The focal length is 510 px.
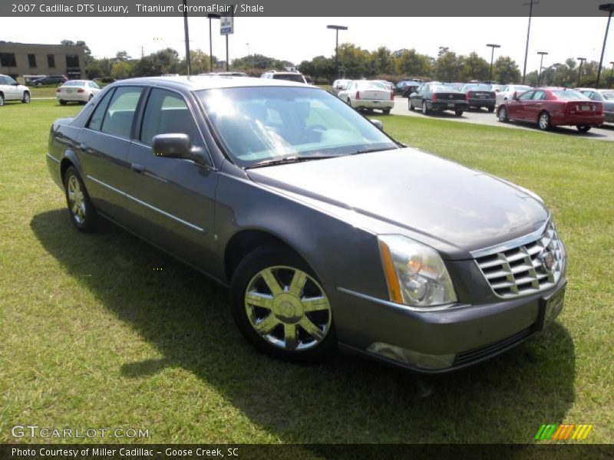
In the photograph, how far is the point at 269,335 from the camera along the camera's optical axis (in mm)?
2971

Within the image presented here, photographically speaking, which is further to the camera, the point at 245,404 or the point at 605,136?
the point at 605,136

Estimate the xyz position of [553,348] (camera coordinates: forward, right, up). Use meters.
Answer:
(3.12, 1.51, -0.73)

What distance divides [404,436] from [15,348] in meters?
2.36

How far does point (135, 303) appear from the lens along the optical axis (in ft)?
12.3

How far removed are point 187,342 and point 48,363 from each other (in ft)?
2.61

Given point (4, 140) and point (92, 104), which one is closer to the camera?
point (92, 104)

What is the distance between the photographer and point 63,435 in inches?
95.9

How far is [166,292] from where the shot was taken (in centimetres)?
392

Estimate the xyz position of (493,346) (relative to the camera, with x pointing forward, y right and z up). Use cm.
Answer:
(249, 91, -57)

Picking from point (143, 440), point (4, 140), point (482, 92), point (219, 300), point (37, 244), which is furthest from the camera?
point (482, 92)

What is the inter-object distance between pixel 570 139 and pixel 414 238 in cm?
1375

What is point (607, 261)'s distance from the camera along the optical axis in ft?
14.7

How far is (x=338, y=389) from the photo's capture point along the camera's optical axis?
9.04 ft

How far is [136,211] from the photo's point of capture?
403 cm

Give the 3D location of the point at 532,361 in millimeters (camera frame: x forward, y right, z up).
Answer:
(2994, 1321, -772)

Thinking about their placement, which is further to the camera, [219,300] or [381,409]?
[219,300]

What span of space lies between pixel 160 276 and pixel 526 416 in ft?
9.49

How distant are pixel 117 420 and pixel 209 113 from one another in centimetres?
199

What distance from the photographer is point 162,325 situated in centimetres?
344

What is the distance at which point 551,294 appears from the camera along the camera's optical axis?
2.61 meters

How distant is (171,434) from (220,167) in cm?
157

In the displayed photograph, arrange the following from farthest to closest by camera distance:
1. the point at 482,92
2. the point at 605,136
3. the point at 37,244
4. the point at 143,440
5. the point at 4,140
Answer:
1. the point at 482,92
2. the point at 605,136
3. the point at 4,140
4. the point at 37,244
5. the point at 143,440
